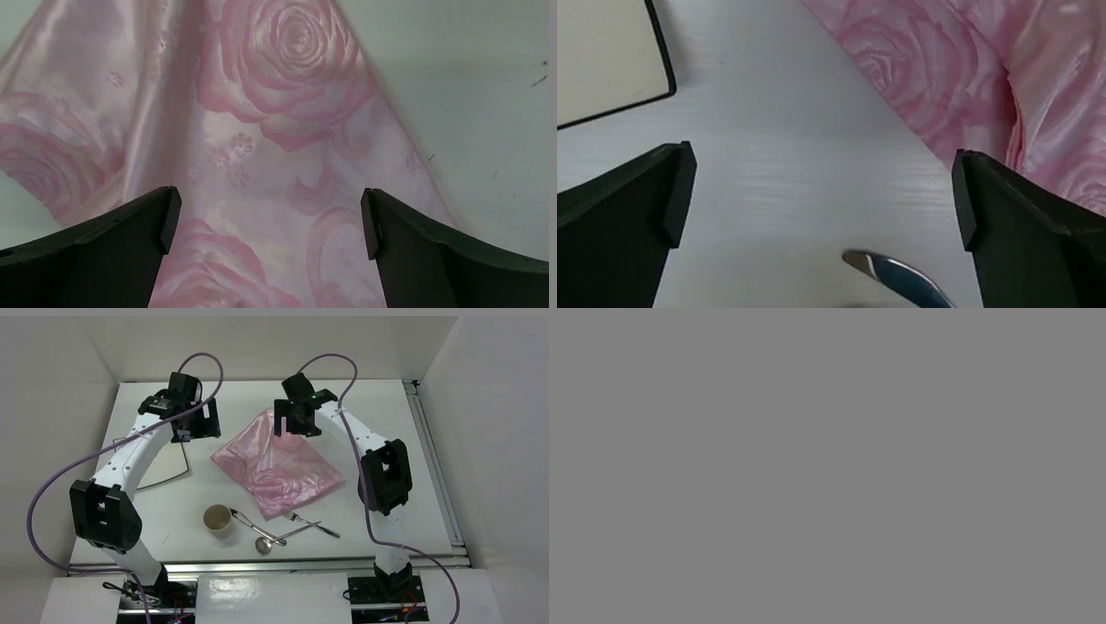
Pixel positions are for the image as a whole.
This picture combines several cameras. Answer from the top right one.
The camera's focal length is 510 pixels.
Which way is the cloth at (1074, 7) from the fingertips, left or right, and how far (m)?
right 0.144 metres
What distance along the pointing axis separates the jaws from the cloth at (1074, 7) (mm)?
154 millimetres
